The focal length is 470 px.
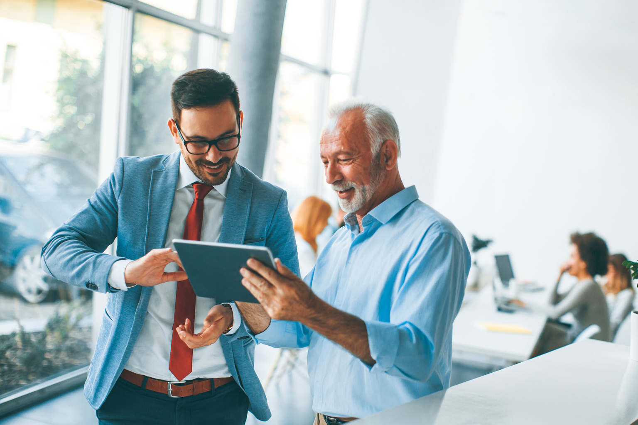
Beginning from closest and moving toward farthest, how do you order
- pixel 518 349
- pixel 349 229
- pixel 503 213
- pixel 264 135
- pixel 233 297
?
1. pixel 233 297
2. pixel 349 229
3. pixel 518 349
4. pixel 264 135
5. pixel 503 213

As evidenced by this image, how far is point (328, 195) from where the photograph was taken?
25.9 ft

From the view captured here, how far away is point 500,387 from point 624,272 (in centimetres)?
362

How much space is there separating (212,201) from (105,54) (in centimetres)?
275

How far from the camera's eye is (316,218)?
440cm

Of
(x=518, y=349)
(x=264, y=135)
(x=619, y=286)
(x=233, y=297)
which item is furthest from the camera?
(x=619, y=286)

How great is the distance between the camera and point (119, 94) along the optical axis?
3834mm

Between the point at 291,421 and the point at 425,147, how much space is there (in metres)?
4.67

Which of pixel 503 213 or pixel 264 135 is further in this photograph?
pixel 503 213

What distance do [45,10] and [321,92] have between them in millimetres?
4348

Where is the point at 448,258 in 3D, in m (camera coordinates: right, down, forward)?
(0.36, 0.13, 1.33)

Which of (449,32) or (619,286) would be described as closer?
(619,286)

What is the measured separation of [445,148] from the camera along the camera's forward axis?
6.98m

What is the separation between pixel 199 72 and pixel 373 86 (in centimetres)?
583

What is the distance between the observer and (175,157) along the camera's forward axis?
1.70 metres

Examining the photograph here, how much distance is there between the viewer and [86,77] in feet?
12.1

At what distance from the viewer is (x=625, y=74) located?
5.79m

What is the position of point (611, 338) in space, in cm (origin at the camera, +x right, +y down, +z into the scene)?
(242, 104, 392)

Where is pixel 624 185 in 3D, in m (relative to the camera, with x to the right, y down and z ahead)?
(3.74, -0.33, 5.81)

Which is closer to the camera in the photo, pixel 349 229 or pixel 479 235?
pixel 349 229

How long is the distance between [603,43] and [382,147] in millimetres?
5759

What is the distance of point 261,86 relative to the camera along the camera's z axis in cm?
354

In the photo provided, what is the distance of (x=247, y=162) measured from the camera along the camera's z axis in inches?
141
